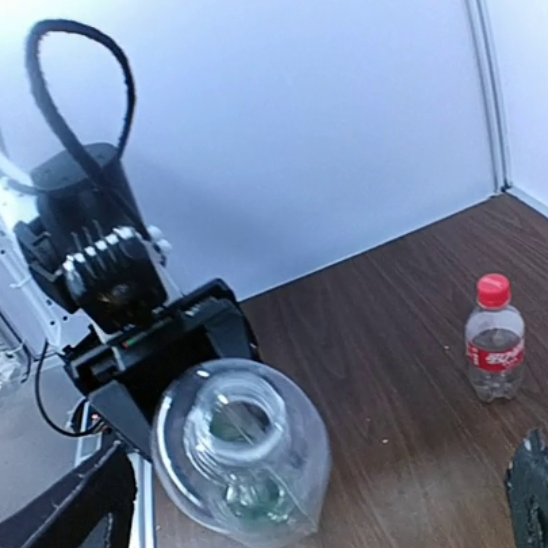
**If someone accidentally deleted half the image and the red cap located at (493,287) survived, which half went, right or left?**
left

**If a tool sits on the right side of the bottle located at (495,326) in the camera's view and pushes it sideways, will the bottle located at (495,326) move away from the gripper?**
no

